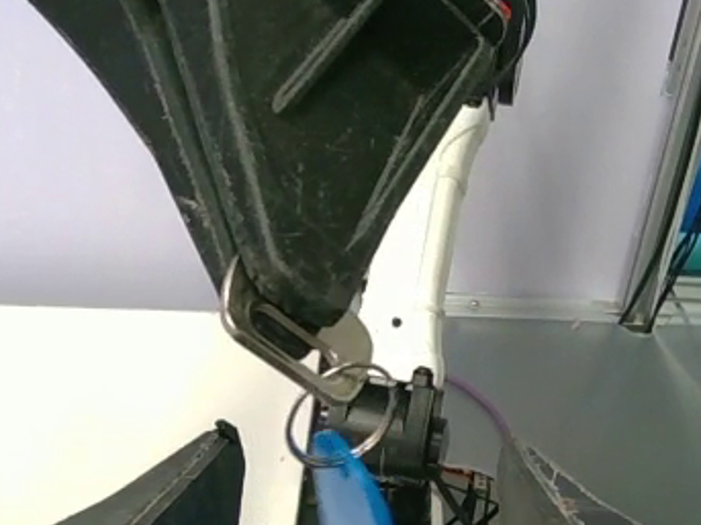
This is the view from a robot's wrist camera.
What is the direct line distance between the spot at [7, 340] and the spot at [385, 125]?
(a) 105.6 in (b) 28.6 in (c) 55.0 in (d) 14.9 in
b
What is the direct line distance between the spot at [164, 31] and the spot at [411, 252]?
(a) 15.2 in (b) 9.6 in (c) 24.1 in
a
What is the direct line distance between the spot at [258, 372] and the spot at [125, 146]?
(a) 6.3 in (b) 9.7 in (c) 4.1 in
b
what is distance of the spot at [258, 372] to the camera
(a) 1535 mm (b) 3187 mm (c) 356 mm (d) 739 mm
d
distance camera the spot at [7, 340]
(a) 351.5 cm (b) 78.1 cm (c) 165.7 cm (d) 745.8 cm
b
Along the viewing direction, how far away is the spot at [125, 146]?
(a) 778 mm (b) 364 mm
a
